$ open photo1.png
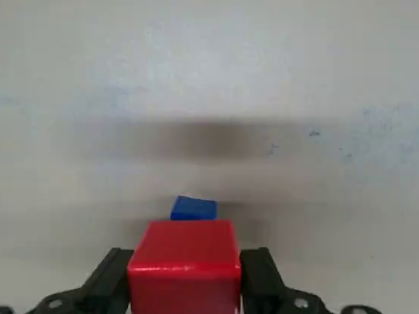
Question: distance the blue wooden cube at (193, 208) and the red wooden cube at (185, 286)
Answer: 93 millimetres

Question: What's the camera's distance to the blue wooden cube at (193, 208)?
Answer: 208 millimetres

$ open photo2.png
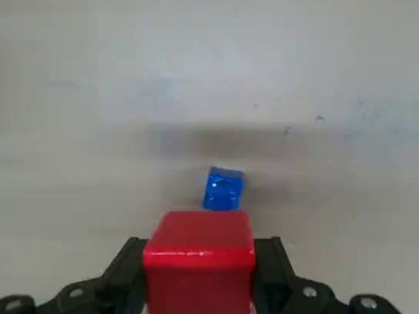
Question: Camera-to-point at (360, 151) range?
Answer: 277 millimetres

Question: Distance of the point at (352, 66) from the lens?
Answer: 264 millimetres

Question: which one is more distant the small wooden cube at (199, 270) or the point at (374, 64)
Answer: the point at (374, 64)

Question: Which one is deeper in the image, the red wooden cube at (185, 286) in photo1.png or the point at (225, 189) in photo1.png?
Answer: the point at (225, 189) in photo1.png

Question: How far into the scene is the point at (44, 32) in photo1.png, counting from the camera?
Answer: 203 millimetres

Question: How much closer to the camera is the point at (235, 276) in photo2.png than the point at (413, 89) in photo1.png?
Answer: 89 millimetres

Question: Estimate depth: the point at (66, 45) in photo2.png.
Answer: 274 millimetres

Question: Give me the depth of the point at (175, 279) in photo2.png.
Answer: 120 millimetres

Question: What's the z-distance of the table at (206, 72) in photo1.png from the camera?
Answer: 207 millimetres

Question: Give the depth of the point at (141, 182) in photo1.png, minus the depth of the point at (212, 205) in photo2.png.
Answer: -40 millimetres

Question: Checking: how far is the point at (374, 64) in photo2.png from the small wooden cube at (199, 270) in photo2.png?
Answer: 249 millimetres

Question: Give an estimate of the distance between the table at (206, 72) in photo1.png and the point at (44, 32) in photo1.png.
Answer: 116 millimetres

